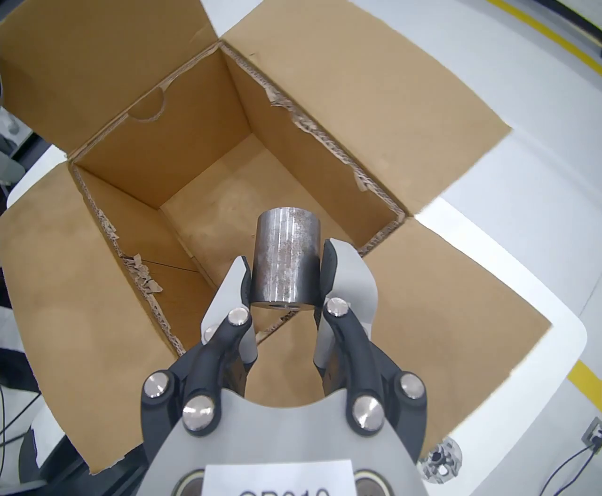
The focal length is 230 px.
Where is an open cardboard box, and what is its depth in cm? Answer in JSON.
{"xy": [187, 118], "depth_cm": 29.6}
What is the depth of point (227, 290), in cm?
10.4
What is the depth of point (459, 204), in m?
0.35
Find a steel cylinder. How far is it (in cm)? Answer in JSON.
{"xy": [288, 234], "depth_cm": 11.2}
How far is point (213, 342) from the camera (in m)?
0.08
